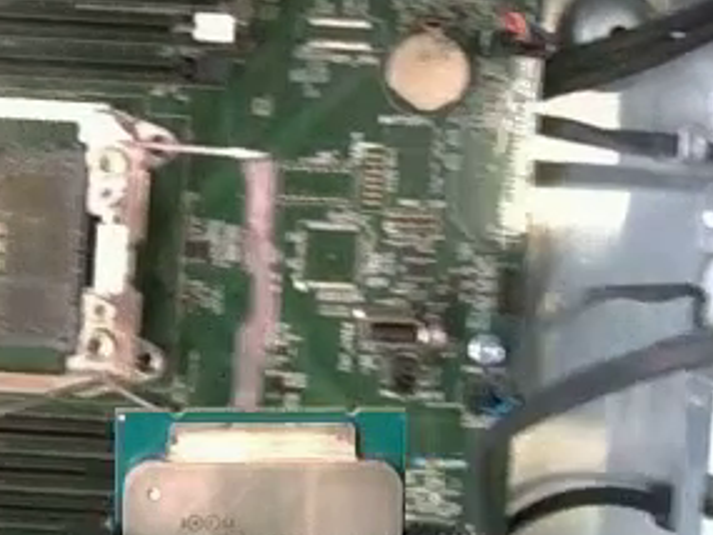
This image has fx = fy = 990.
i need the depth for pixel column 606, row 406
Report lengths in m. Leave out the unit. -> 0.293
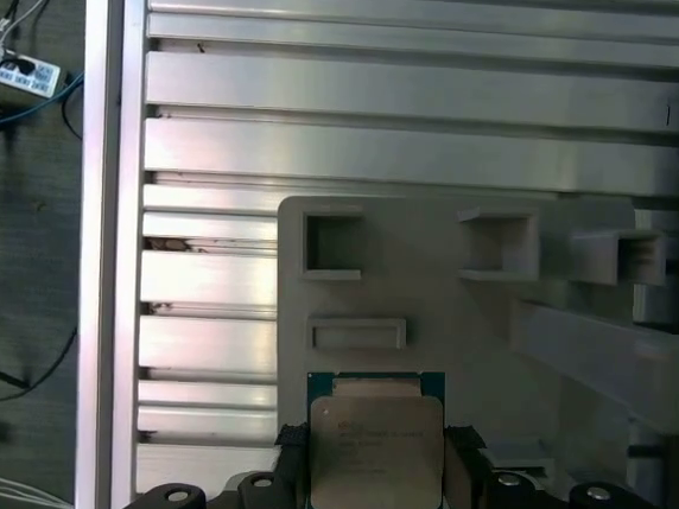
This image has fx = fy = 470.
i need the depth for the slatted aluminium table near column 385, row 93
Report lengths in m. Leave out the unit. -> 0.285
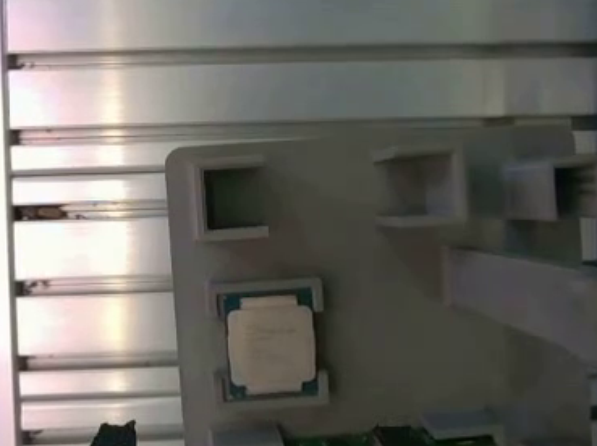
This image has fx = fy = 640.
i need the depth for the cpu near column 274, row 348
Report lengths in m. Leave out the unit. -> 0.321
